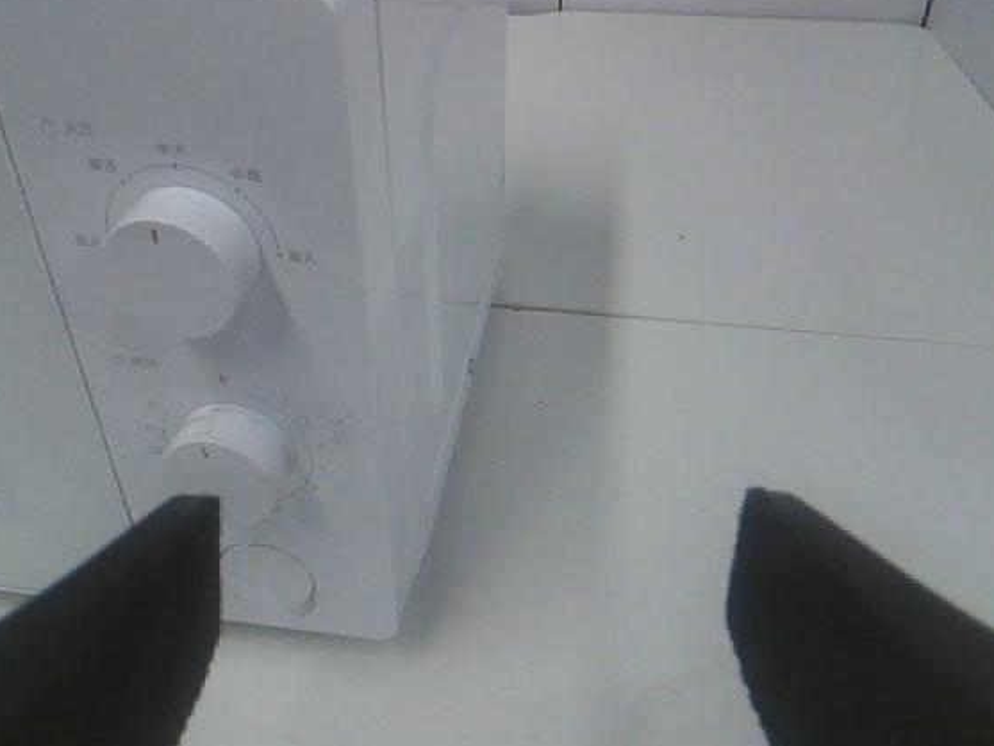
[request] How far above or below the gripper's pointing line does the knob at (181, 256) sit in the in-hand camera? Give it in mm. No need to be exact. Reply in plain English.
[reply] Target offset 8mm up.
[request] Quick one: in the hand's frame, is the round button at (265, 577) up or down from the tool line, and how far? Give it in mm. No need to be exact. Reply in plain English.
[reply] Move 125mm down.
